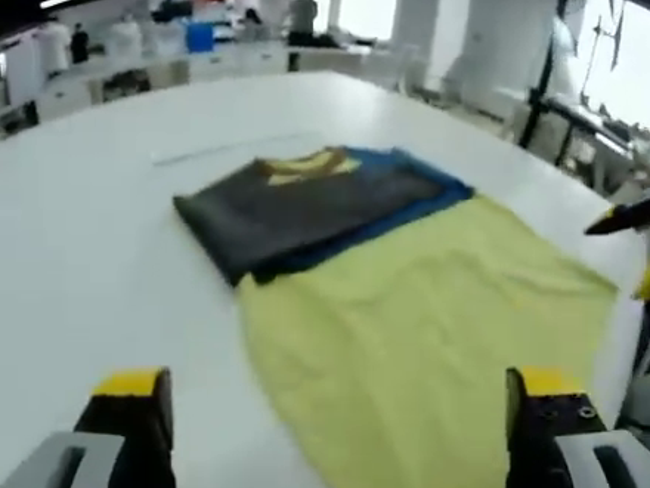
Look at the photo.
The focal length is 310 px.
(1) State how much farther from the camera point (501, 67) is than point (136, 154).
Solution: 306.1 cm
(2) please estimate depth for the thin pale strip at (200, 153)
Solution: 42.5 cm
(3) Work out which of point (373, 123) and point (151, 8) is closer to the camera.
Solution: point (373, 123)
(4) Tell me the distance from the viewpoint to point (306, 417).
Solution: 16.1 cm
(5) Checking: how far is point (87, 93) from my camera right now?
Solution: 150.1 cm
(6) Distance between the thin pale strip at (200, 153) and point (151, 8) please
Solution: 655.6 cm
